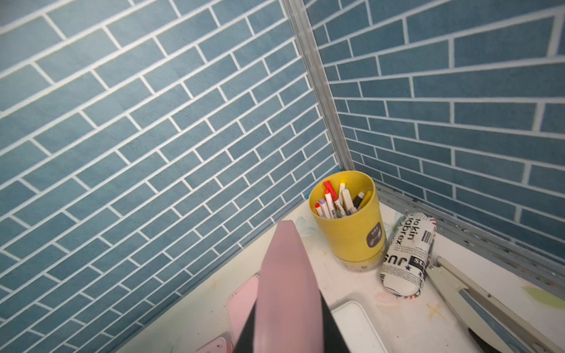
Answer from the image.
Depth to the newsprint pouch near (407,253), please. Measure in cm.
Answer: 34.4 centimetres.
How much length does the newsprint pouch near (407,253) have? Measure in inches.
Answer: 6.2 inches.
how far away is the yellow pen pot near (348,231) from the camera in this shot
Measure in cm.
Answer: 32.1 centimetres.
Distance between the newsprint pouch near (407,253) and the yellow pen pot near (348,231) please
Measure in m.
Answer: 0.119 metres.
